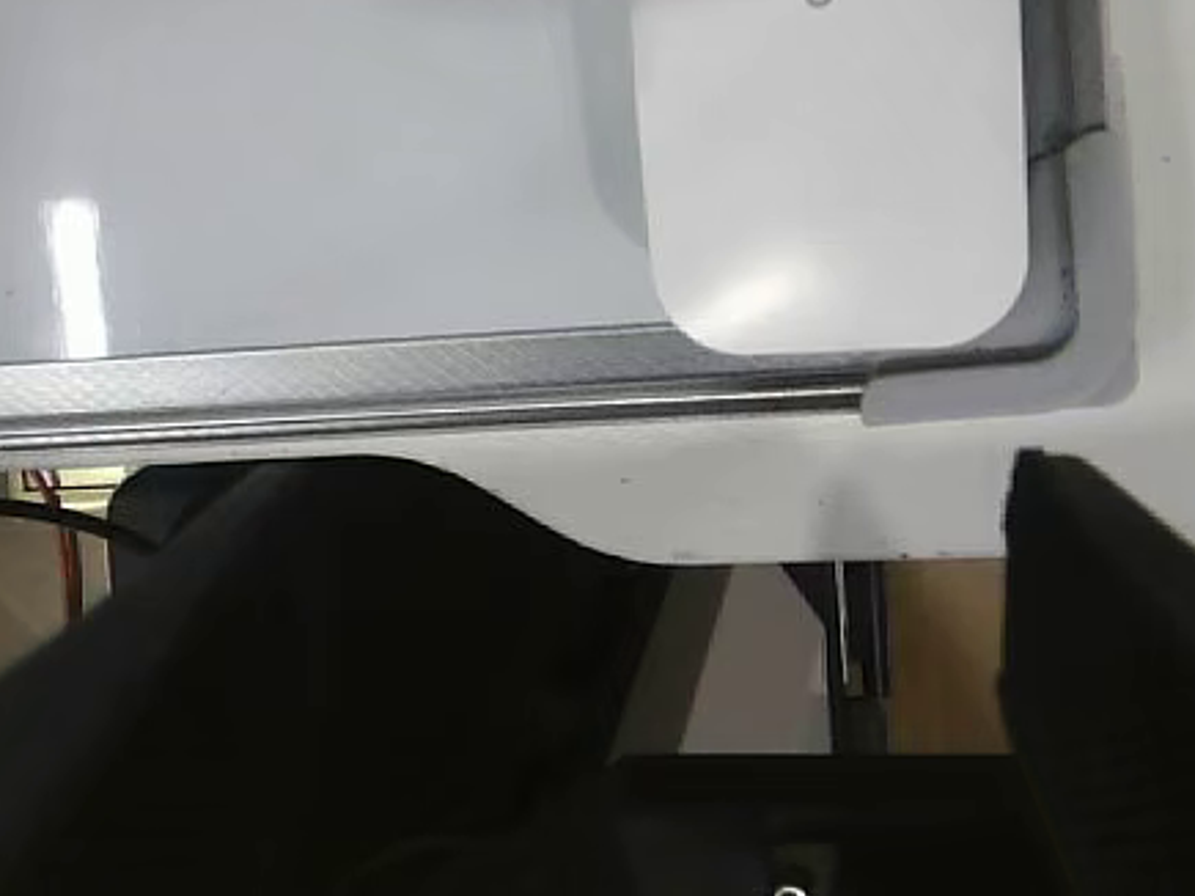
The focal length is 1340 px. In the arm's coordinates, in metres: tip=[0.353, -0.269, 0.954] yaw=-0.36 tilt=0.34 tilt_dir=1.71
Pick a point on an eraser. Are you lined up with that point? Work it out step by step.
Eraser: pixel (844, 9)
Where the gripper would land: (747, 339)
Gap right in the image ≈ 0.014 m
Gap up in the image ≈ 0.052 m
Image right, in the arm's axes = (cos(yaw), sin(yaw)) = (cos(-0.36), sin(-0.36)) = (0.936, -0.352)
Image up, in the arm's axes = (-sin(yaw), cos(yaw)) = (0.352, 0.936)
Move = gap right × image right + gap up × image up = 0.014 × (0.936, -0.352) + 0.052 × (0.352, 0.936) = (0.031, 0.044) m
Goal = tip + move = (0.353, -0.269) + (0.031, 0.044) = (0.384, -0.225) m
Length of the move = √(0.031² + 0.044²) = 0.054 m
Lined up (within 0.02 m)? 0.054 ≥ 0.02, so no
